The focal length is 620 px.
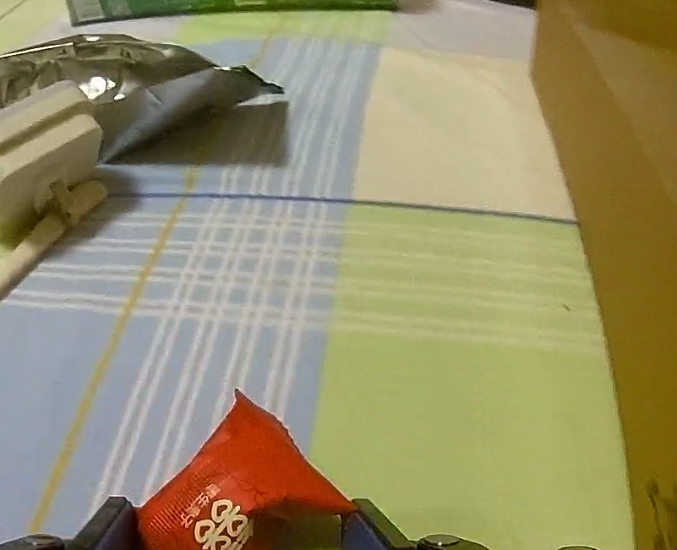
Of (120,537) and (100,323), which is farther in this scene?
(100,323)

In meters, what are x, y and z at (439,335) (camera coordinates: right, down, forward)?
(0.035, 0.020, 0.216)

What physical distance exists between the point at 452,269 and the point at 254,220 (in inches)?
3.30

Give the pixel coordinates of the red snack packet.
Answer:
(231, 524)

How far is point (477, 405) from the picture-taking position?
0.19 meters

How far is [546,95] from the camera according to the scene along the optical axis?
1.069ft

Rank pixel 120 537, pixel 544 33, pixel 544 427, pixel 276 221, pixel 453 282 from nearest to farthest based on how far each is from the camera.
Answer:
pixel 120 537 < pixel 544 427 < pixel 453 282 < pixel 276 221 < pixel 544 33

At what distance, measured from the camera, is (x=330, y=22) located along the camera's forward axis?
0.43 m

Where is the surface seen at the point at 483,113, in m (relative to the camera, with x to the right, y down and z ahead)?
(0.080, -0.089, 0.334)

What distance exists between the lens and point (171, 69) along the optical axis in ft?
0.88

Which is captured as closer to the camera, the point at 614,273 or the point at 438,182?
the point at 614,273

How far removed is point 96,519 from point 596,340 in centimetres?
17.7

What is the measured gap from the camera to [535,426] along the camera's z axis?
0.617 feet

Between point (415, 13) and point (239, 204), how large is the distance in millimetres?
261

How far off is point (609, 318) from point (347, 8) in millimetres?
331

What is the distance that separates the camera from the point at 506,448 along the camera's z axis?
182mm

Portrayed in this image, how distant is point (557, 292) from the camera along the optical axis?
9.19 inches

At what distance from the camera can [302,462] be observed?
13.9 cm
